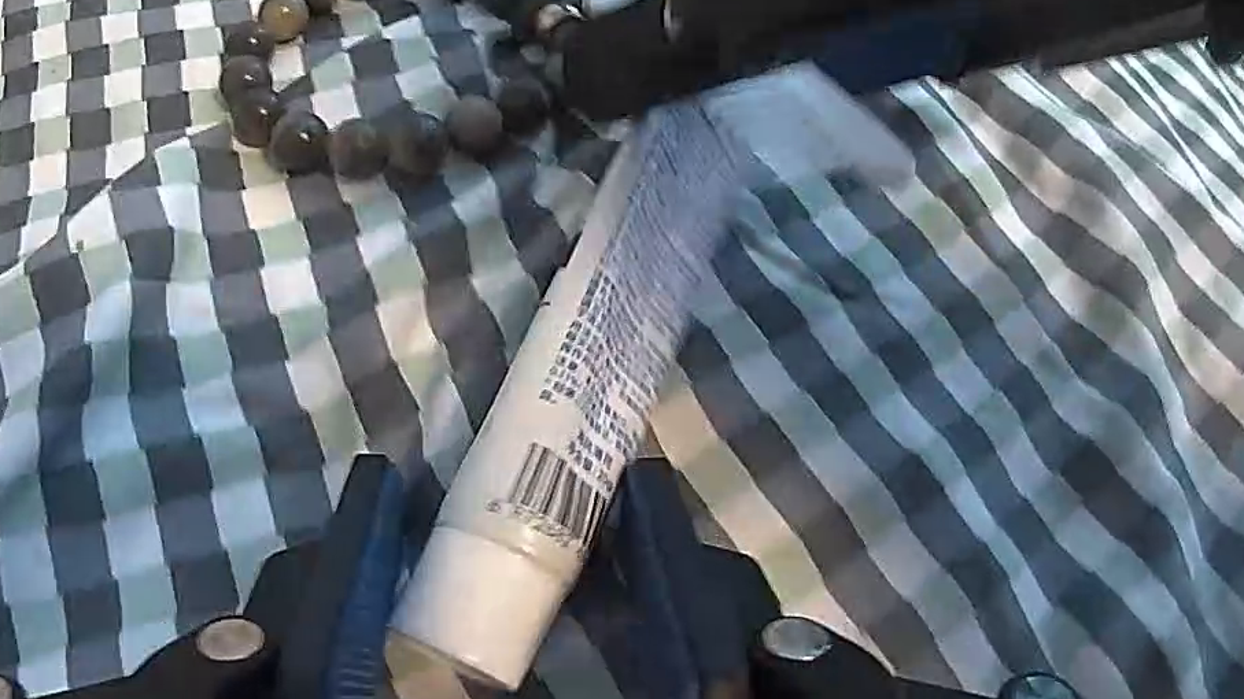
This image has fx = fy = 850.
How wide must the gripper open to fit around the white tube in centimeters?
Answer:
2.2 cm
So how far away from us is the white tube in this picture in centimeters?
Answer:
11.3 cm
